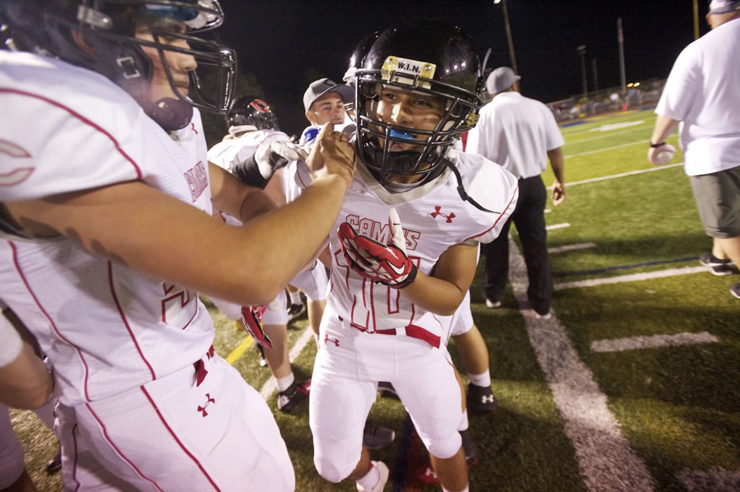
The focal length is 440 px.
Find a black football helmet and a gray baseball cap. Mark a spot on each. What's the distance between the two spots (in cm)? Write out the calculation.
Black football helmet: at (423, 74), depth: about 88.0 cm
Gray baseball cap: at (325, 88), depth: about 202.0 cm
Difference across the image: about 49.0 cm
Depth difference = 202.0 - 88.0 = 114.0 cm
Distance = sqrt(difference across the image^2 + depth difference^2) = sqrt(49.0^2 + 114.0^2) = 124.1 cm
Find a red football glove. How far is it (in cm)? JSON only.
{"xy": [378, 255], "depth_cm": 80.7}
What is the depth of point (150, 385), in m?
0.675
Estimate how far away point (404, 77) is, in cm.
88.4
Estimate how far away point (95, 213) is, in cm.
51.4
